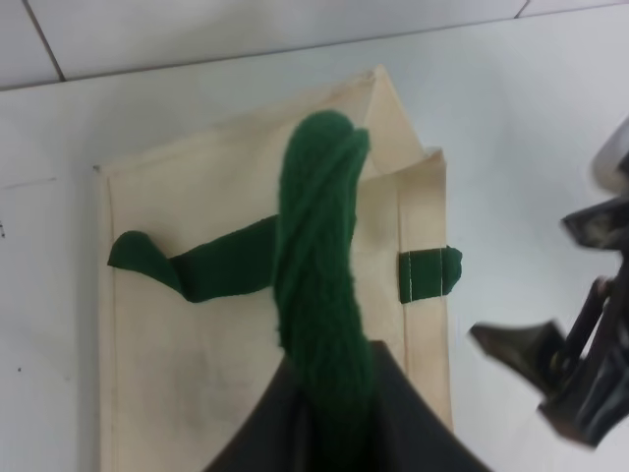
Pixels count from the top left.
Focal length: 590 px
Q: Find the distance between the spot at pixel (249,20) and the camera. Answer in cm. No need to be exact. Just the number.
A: 45
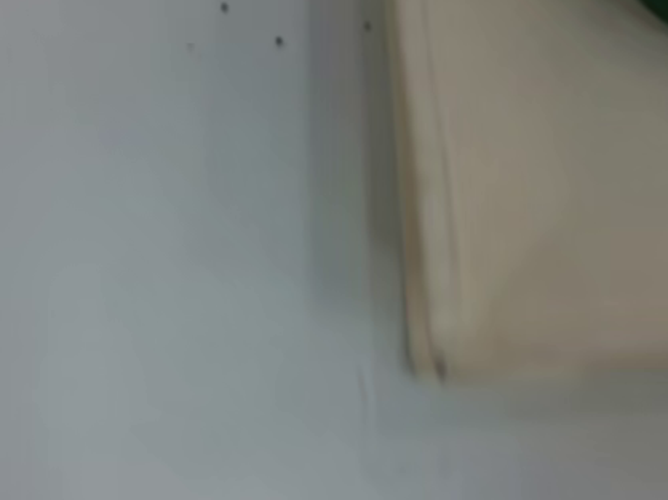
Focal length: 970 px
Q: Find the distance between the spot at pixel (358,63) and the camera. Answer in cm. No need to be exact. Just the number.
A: 37
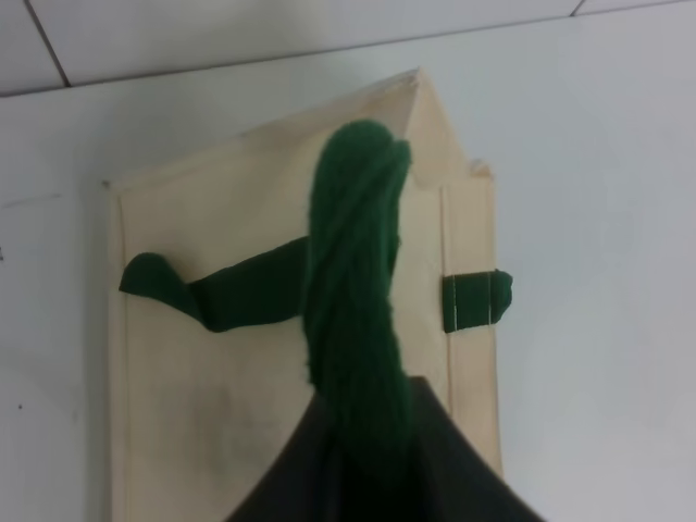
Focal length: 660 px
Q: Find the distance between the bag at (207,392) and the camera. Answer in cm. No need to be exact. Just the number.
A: 42
